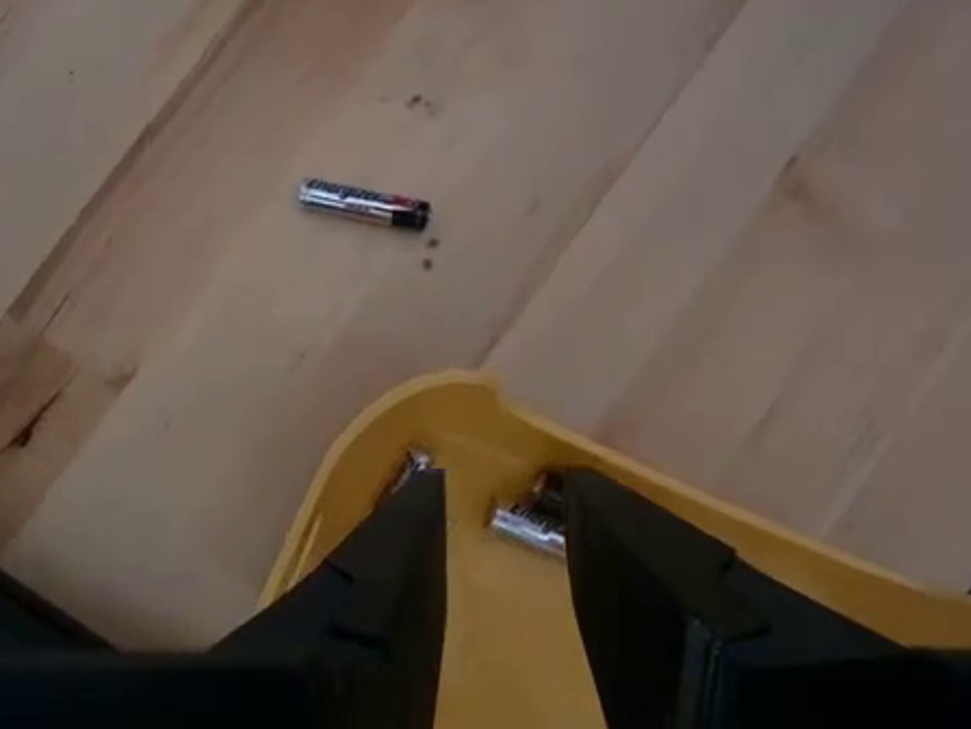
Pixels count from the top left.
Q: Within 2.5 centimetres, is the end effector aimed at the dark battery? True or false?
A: False
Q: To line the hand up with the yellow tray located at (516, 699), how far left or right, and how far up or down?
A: Right: 1.9 centimetres, down: 13.2 centimetres
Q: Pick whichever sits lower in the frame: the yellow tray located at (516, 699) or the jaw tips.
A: The yellow tray located at (516, 699)
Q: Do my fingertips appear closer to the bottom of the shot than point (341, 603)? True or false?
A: False
